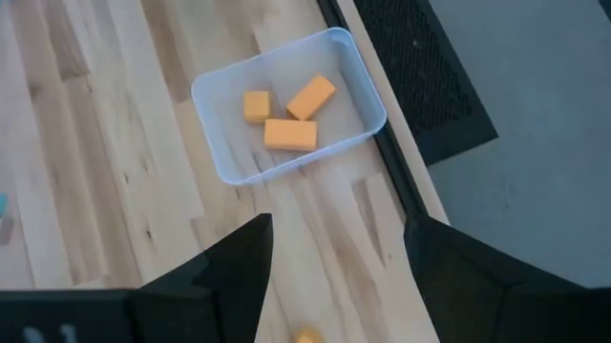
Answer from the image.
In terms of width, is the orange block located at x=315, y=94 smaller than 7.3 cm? yes
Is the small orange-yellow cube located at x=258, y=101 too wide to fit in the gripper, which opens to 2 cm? yes
